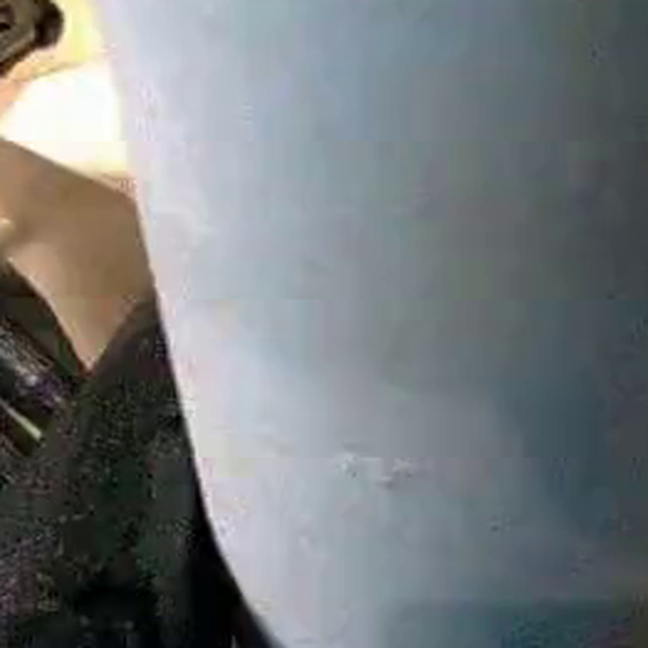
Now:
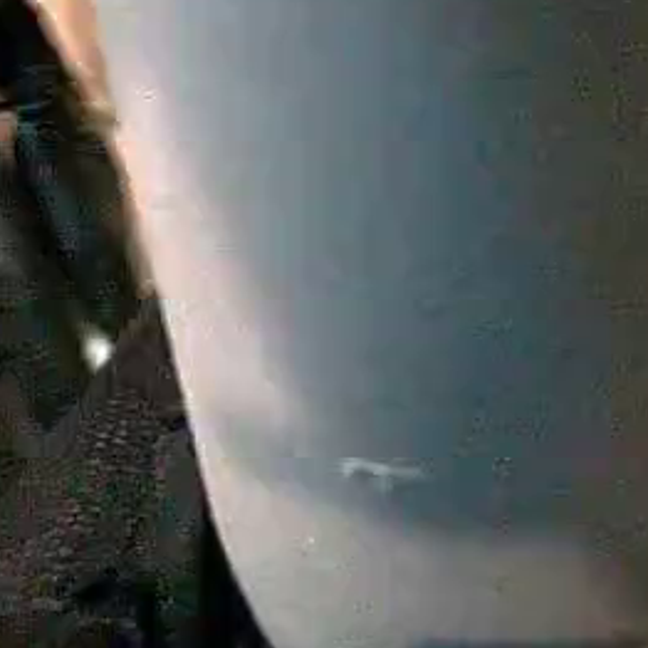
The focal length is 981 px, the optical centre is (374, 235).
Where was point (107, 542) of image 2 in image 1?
on the gripper
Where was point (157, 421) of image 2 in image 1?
on the gripper
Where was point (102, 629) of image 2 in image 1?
on the gripper
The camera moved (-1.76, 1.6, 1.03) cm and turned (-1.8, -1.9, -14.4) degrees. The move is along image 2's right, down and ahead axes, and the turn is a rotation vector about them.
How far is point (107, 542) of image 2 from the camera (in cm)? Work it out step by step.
Match in image 1: it moves with the camera, so can't triangulate
Estimated depth ≈ 7.1 cm
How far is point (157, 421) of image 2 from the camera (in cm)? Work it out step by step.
Match in image 1: it moves with the camera, so can't triangulate
Estimated depth ≈ 8.1 cm
